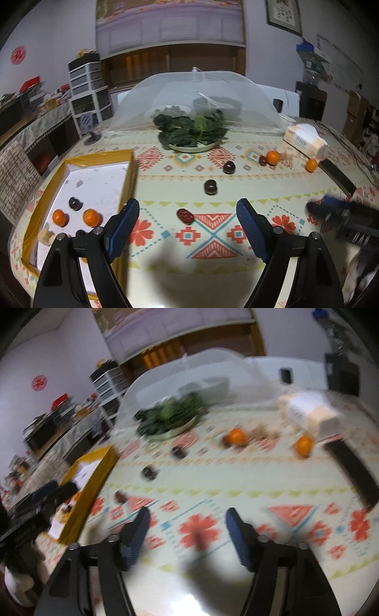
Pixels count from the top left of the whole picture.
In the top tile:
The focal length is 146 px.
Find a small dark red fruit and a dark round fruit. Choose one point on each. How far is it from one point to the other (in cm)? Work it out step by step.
Small dark red fruit: at (185, 216), depth ≈ 21.6 cm
Dark round fruit: at (75, 203), depth ≈ 22.2 cm
Offset across the image ≈ 22.6 cm
Depth offset = 22.2 − 21.6 = 0.6 cm
Distance = √(offset across the image² + depth offset²) = √(22.6² + 0.6²) = 22.6 cm
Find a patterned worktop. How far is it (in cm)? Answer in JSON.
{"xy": [213, 268], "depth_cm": 15.8}
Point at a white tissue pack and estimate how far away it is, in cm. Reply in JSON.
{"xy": [303, 139], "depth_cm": 34.2}
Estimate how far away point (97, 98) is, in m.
1.139
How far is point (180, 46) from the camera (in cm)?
115.0
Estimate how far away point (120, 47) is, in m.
1.026
